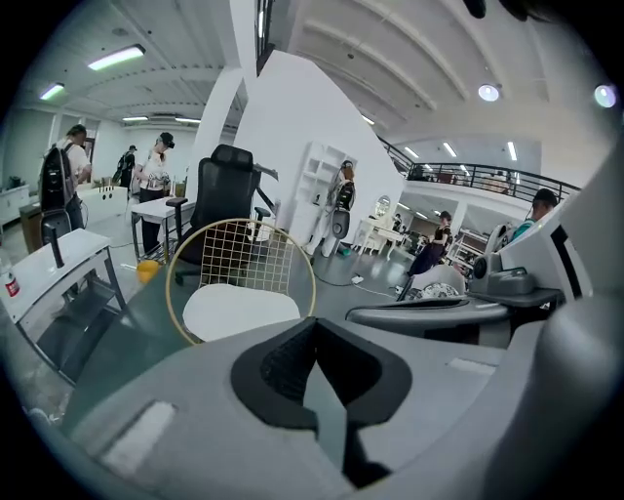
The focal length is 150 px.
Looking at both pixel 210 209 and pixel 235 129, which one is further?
pixel 235 129

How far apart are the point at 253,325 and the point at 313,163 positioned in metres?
2.71

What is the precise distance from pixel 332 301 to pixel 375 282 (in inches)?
40.33

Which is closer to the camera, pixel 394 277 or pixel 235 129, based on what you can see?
pixel 394 277

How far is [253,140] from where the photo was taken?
2113 mm

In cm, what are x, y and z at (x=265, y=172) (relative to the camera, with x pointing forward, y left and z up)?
(139.4, 49.9, 78.6)

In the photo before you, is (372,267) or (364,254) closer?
(372,267)

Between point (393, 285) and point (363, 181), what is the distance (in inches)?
87.12

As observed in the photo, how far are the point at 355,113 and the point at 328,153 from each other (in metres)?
1.16

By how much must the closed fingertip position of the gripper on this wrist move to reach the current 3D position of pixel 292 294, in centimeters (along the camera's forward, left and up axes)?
(128.1, 21.0, -40.1)

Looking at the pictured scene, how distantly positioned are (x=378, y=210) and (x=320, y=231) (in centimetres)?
196.6

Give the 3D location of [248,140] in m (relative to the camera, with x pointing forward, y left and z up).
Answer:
(2.089, 1.131, 1.862)

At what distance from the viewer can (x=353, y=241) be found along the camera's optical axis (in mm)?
3490

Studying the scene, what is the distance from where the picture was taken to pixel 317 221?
2.51m

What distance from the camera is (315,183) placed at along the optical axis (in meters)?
2.59

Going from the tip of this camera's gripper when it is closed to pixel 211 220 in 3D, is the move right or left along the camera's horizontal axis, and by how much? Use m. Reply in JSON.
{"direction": "left", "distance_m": 0.826}

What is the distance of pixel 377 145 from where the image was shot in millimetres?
2735

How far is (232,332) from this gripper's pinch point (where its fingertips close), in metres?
0.42

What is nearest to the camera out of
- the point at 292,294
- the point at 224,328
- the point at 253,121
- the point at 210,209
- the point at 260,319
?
the point at 224,328

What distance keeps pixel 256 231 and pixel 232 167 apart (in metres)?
0.58

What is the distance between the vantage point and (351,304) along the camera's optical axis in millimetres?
1504

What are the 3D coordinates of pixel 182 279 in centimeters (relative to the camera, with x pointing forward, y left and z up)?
(101.4, 113.2, -27.6)

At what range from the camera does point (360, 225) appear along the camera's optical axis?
3363mm

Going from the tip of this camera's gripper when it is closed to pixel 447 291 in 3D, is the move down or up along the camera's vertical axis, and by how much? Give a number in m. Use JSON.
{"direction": "down", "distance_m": 0.269}

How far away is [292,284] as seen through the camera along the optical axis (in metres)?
1.52

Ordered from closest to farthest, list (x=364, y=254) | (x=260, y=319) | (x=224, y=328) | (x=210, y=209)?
(x=224, y=328) < (x=260, y=319) < (x=210, y=209) < (x=364, y=254)

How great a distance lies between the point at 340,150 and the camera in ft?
7.82
